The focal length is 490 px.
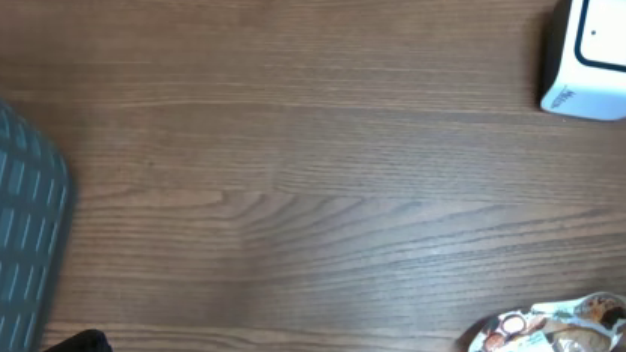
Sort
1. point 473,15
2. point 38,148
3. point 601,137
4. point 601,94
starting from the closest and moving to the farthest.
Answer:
point 38,148 → point 601,94 → point 601,137 → point 473,15

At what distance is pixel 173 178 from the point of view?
47.7 centimetres

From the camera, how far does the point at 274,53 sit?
504 millimetres

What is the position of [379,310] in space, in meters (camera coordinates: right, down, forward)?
(0.062, 0.122, 0.438)

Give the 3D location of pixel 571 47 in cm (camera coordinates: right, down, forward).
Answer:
(23.2, -11.6, 41.9)

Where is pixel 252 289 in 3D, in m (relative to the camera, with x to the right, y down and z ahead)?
(-0.054, 0.103, 0.448)

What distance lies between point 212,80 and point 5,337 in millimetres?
276

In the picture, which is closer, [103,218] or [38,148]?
[38,148]

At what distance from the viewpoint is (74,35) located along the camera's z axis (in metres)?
0.518

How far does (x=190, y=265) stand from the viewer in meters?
0.456

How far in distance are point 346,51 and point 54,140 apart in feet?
0.966

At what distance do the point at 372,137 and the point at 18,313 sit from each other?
1.060 feet

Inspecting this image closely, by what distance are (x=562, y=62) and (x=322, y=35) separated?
0.767 ft

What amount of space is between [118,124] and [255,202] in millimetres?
154

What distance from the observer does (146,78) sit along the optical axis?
0.503 metres

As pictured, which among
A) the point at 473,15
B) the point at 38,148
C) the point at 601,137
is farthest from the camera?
the point at 473,15

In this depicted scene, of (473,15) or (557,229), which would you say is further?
(473,15)

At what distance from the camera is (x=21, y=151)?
1.195 feet

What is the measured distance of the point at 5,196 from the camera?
1.139 ft

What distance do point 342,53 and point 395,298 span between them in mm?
249

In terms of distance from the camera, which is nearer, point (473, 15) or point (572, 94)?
point (572, 94)

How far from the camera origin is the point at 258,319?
44.2cm

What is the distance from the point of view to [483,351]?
0.417 meters
